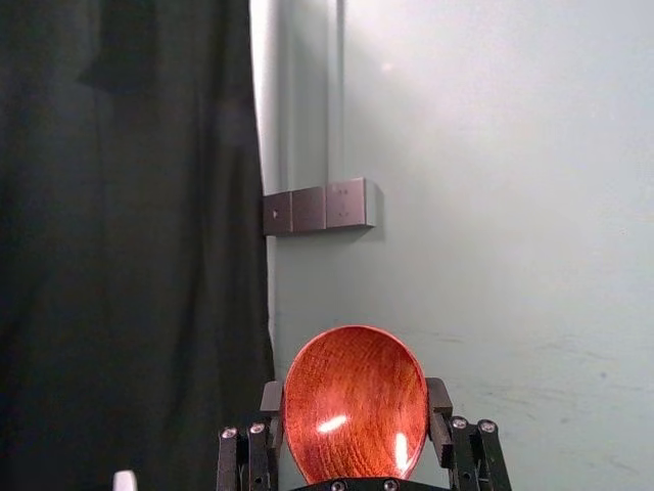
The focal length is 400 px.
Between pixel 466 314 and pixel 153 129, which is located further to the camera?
pixel 153 129

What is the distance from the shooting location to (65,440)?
63.4 cm

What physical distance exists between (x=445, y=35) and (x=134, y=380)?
79.4 centimetres

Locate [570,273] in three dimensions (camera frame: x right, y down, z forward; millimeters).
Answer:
(337, 38, 551)

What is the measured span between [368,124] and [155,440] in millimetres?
697

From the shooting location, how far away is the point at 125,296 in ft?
2.309

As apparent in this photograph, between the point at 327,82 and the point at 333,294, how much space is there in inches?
16.51

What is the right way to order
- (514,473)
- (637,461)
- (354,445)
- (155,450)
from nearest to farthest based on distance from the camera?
(354,445), (637,461), (514,473), (155,450)

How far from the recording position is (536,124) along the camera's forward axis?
0.576m

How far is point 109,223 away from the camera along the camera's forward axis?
0.691 meters

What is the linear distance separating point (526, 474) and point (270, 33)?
940mm

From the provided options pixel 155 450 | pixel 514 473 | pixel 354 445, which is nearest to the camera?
pixel 354 445

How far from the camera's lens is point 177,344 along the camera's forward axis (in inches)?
29.79

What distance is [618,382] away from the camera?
51.8 centimetres

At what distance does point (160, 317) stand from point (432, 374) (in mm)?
495

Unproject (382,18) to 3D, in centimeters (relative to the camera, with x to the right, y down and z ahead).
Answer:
(10.3, -41.5, 72.9)

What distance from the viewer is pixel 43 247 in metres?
0.626

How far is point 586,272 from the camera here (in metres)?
0.539

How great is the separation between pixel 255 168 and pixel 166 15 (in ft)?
1.101

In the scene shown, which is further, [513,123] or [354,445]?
[513,123]

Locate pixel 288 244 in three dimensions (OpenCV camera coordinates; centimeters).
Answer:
(-8.2, -0.3, 87.6)

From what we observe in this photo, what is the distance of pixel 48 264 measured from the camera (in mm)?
630
